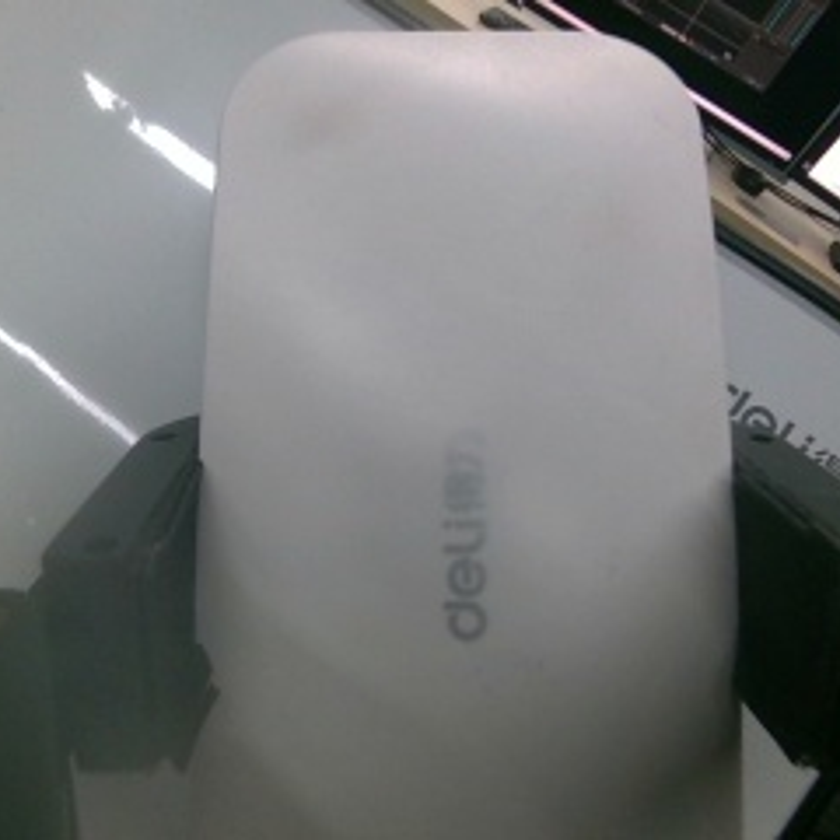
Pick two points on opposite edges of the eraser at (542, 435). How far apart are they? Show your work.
Actual size ~ 6.0 cm
Edges: (201, 435), (729, 435)
Size in pixels = 729 - 201 = 528 px
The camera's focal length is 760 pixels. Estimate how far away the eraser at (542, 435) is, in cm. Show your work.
Depth = focal length * actual size / size in pixels = 760 * 6.0 / 528 = 8.6 cm
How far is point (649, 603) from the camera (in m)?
0.082
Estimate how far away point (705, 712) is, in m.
0.085
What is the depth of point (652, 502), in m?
0.083
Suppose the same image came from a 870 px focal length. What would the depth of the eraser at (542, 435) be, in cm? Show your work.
Depth = focal length * actual size / size in pixels = 870 * 6.0 / 528 = 9.9 cm
